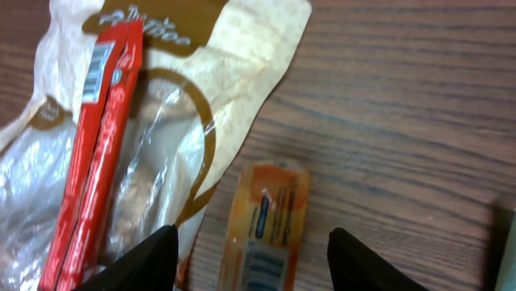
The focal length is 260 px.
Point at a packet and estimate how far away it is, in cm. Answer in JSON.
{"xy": [264, 234], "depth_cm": 8.8}
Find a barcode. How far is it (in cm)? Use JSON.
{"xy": [102, 48], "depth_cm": 12.7}
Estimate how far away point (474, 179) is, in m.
0.127
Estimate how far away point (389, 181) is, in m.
0.133
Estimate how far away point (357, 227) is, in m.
0.132
